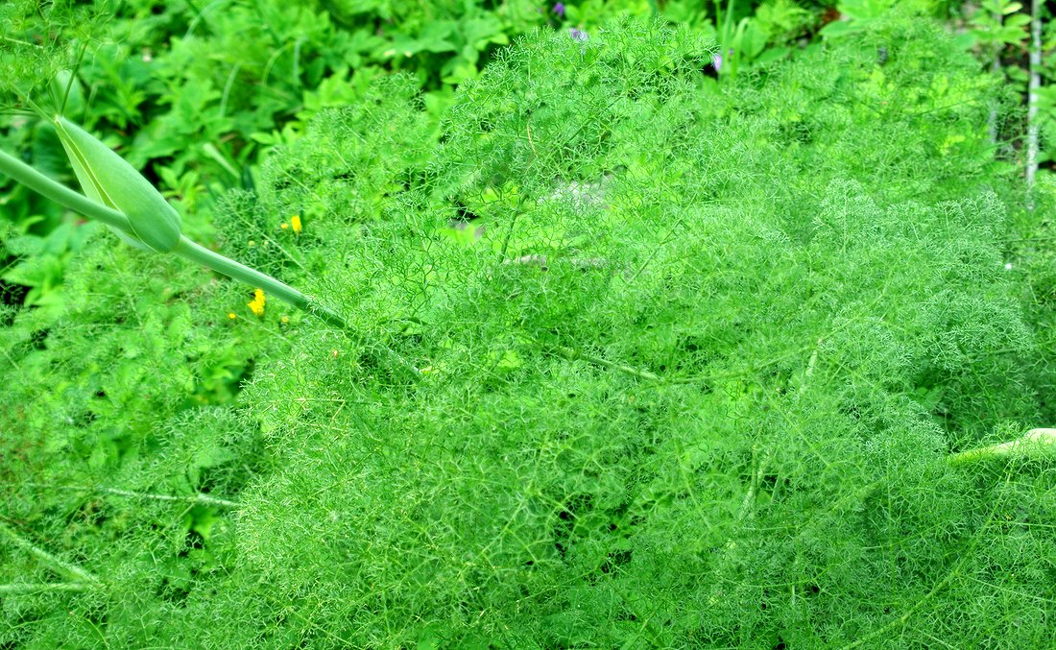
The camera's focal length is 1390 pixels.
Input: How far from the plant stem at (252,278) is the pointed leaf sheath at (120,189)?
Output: 0.077 metres
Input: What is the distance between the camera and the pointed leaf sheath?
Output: 0.645 metres
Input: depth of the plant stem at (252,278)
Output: 0.683 metres
